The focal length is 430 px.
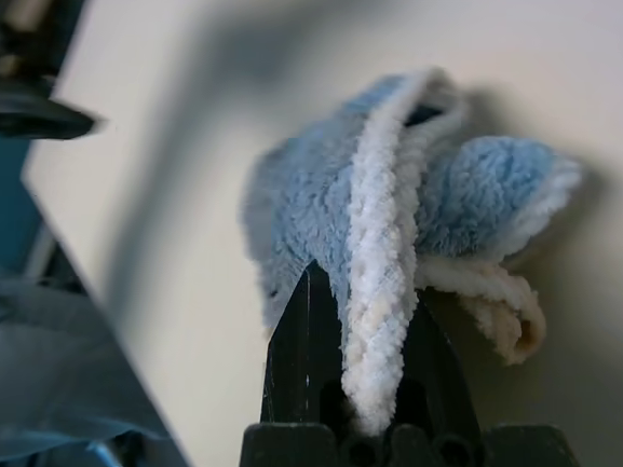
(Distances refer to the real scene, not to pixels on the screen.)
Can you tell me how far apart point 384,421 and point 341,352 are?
1.5 centimetres

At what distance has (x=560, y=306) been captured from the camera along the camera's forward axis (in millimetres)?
106

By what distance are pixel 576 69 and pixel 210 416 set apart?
19.5cm

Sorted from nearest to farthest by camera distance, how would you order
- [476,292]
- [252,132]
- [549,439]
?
[549,439] → [476,292] → [252,132]

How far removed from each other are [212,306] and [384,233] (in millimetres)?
146

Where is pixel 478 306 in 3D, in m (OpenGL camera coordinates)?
(0.043, -0.019, -0.107)

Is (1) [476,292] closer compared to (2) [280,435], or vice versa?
(2) [280,435]

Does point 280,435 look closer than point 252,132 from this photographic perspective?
Yes

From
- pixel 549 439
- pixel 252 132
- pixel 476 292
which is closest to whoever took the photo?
pixel 549 439

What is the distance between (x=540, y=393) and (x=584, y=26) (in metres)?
0.099

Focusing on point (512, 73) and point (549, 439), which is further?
point (512, 73)

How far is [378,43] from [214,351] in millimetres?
155

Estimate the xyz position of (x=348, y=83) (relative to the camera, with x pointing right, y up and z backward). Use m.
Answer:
(0.015, 0.061, -0.175)

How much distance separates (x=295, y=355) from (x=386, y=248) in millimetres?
27

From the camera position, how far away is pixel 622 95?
0.345ft

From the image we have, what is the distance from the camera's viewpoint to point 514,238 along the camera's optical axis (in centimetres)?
10.5

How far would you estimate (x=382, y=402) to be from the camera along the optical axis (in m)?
0.072

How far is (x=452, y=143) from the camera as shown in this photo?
118mm

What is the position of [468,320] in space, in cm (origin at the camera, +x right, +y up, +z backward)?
(4.6, -2.6, -12.3)

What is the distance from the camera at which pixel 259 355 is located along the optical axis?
0.592 ft

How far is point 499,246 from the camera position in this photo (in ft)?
0.351

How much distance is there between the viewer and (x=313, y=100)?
187 millimetres

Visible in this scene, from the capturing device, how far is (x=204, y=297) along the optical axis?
8.58 inches
